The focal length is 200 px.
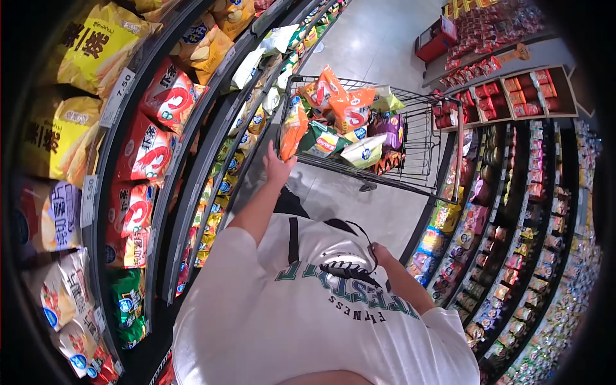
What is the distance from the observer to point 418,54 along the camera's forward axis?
140.2 cm

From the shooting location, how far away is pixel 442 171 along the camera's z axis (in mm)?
1493

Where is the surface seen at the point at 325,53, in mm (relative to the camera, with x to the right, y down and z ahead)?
(154, -1267, 1336)

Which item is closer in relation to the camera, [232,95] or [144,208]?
[144,208]

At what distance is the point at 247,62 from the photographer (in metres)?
0.506

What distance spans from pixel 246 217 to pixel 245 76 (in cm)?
45.0

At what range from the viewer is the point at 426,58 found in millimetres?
1364

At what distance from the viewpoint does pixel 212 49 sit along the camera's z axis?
0.319 m

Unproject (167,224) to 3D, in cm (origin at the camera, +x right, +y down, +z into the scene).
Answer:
(-61.2, 10.4, 70.1)

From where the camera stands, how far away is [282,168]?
23.39 inches

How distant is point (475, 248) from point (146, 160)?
1709mm

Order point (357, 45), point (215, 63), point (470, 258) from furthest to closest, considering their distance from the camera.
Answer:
point (357, 45)
point (470, 258)
point (215, 63)

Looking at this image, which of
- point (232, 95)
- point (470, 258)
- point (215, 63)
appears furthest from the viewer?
point (470, 258)

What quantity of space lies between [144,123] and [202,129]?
0.408 metres

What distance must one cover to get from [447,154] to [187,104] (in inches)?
78.96

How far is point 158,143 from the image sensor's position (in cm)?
32.7

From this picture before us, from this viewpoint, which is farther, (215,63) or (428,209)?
(428,209)

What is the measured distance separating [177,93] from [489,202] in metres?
1.740

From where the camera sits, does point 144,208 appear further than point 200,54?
Yes

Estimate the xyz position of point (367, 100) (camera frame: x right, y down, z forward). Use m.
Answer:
(0.195, -0.328, 0.562)

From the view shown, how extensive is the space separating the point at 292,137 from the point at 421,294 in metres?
0.577

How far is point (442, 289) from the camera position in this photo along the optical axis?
3.645ft

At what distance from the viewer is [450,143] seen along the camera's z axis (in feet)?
4.944
